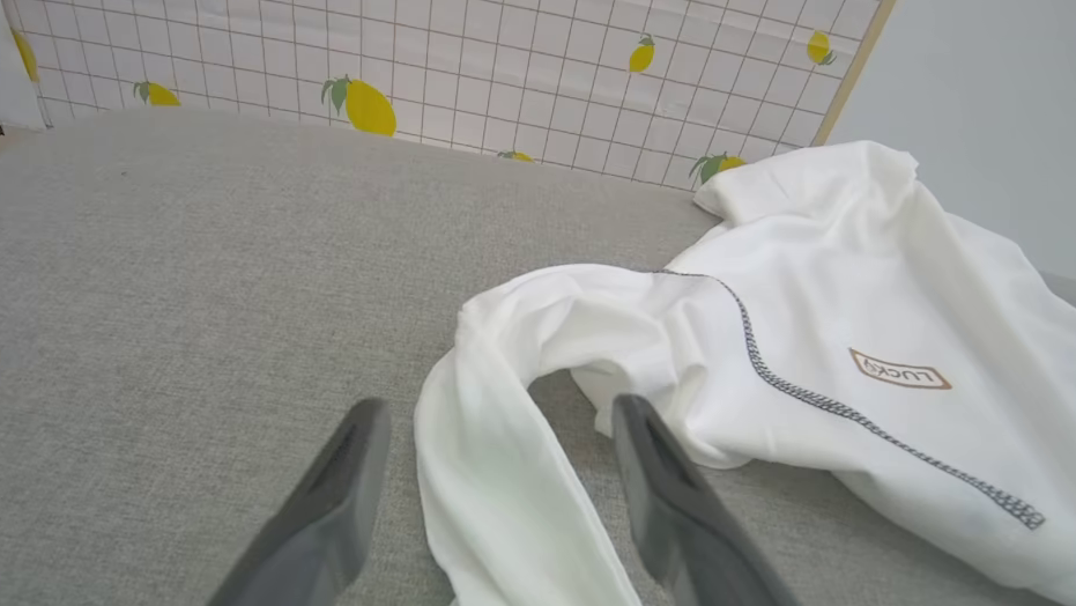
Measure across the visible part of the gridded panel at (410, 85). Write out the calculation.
Real span: about 123.0 cm
Edge pixels: (39, 85), (854, 85)
Apparent span = 854 - 39 = 815 px
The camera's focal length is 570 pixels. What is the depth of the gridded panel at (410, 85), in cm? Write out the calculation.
Depth = focal length * real span / apparent span = 570 * 123.0 / 815 = 86.0 cm
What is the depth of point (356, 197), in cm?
30.7
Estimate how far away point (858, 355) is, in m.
0.253
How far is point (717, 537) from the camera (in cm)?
7.2
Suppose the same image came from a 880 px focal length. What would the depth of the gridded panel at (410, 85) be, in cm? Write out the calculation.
Depth = focal length * real span / apparent span = 880 * 123.0 / 815 = 132.8 cm
